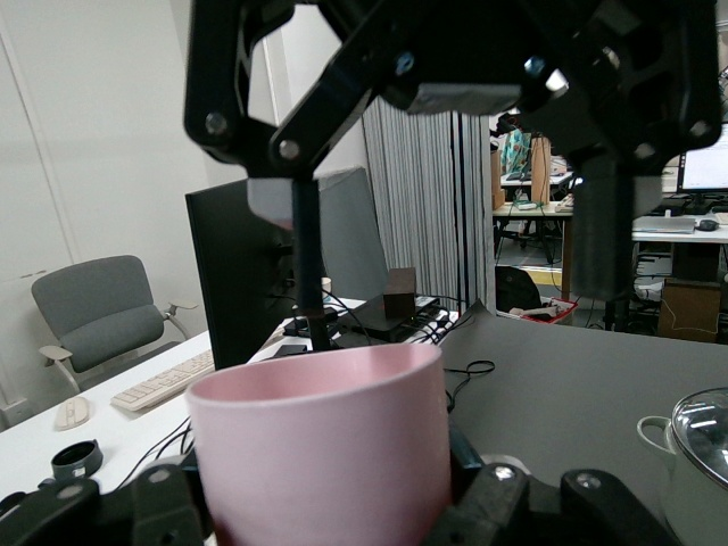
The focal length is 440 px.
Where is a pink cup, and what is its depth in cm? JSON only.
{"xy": [322, 448], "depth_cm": 9.4}
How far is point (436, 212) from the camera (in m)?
2.45
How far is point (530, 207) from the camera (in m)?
2.59
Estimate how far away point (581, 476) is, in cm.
10.7
